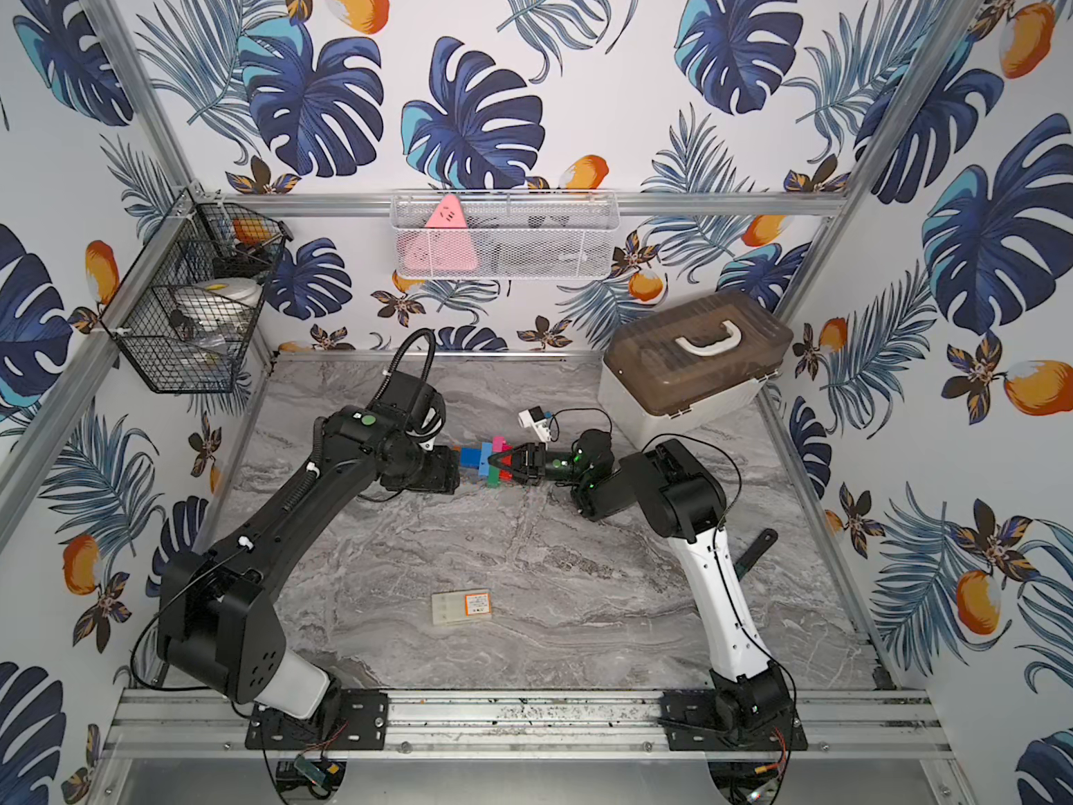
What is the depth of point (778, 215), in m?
0.999
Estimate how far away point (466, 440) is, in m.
1.100
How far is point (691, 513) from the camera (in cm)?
67.4
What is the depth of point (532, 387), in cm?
118.7
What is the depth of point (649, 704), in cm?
78.8
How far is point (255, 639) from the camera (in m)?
0.438
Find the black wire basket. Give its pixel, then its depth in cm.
(183, 318), 85.2 cm
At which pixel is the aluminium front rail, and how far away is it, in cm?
(842, 723), 77.4 cm
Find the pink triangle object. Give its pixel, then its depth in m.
(445, 243), 0.919 m
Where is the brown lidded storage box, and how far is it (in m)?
(724, 342), 0.967 m
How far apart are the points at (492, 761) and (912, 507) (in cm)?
75.2
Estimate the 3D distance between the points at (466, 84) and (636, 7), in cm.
26.2
